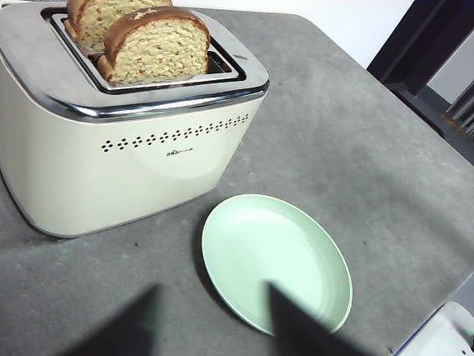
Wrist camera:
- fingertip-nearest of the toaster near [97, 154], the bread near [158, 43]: toaster
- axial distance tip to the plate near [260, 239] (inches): 14
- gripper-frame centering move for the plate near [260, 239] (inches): 2 right and 6 down
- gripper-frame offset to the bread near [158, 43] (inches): 2 left, 3 up and 9 forward
